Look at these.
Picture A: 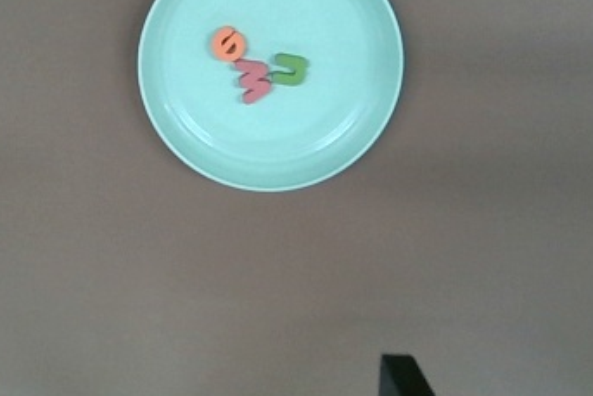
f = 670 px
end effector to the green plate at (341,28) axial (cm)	36
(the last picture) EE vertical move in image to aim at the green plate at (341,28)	up
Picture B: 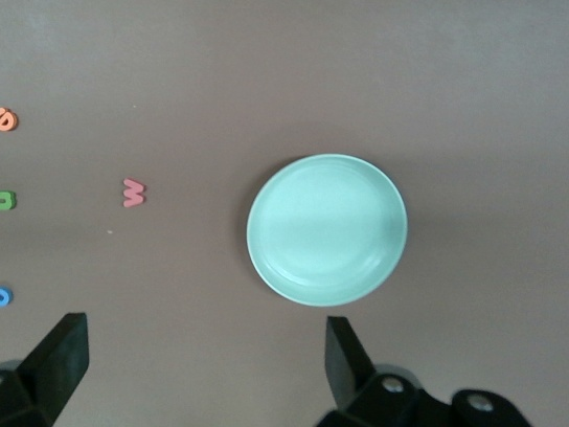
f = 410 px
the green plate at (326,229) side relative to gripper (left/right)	right
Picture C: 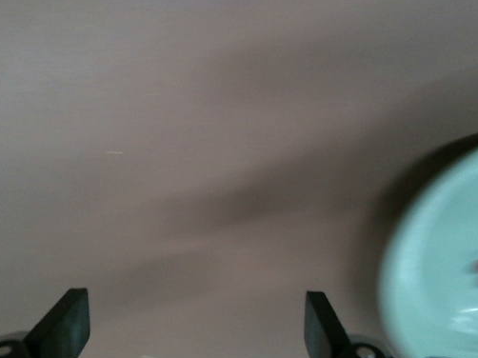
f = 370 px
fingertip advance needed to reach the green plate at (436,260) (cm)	8
